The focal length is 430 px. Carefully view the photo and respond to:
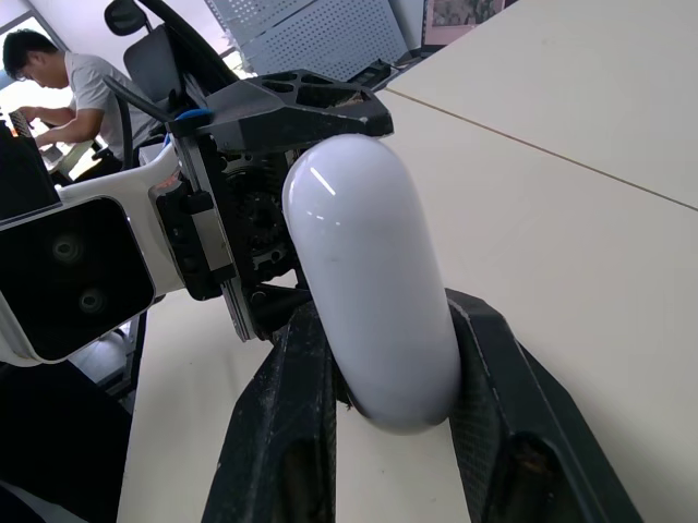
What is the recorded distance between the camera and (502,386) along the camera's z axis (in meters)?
0.06

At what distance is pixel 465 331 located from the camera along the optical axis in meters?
0.07

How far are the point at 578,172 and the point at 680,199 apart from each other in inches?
2.90

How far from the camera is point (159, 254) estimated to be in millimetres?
154

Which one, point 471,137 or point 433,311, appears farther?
point 471,137

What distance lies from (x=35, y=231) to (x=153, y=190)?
0.04 meters

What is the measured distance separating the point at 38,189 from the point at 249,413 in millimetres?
119

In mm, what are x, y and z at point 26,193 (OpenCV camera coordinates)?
(-101, -22, 131)

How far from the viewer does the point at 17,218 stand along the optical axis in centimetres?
12.8

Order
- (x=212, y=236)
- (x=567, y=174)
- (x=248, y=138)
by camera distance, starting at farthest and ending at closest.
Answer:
(x=567, y=174)
(x=212, y=236)
(x=248, y=138)

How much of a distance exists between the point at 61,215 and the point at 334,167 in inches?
4.36

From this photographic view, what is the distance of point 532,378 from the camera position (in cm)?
6.2

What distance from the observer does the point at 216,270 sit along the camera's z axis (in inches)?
5.92

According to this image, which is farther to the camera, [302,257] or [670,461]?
[670,461]

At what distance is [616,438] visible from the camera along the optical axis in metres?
0.18

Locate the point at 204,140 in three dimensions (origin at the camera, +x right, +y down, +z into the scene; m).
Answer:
(-0.043, -0.036, 0.124)

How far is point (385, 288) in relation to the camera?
0.07 metres

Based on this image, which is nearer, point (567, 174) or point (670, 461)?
point (670, 461)

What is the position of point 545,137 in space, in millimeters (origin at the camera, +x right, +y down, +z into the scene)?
(170, -110, 370)

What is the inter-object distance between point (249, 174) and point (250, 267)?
3.1 cm

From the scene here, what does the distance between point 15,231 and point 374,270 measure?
0.12 meters

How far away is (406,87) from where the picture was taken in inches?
25.36

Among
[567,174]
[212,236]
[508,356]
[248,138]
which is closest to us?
[508,356]
